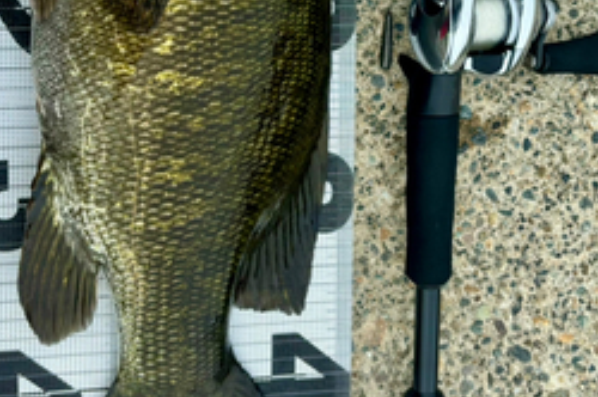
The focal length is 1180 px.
The rod grip near (431, 173) is roughly 26 millimeters across.
From one end to the other, the rod grip near (431, 173) is roughly 116 millimeters.
Comparing the rod grip near (431, 173) and the smallmouth bass, the smaller distance from the camera belongs to the smallmouth bass.
The segment joining the rod grip near (431, 173) and the smallmouth bass near (175, 58) has a length of 190 millimeters.
